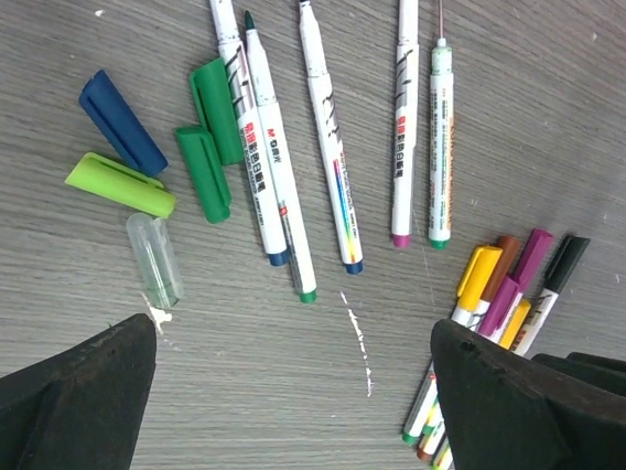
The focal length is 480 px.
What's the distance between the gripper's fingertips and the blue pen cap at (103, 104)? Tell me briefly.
10.7 cm, roughly.

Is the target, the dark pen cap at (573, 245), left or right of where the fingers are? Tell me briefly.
I'd say right.

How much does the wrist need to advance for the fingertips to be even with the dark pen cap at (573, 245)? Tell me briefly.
About 13.0 cm along the axis.

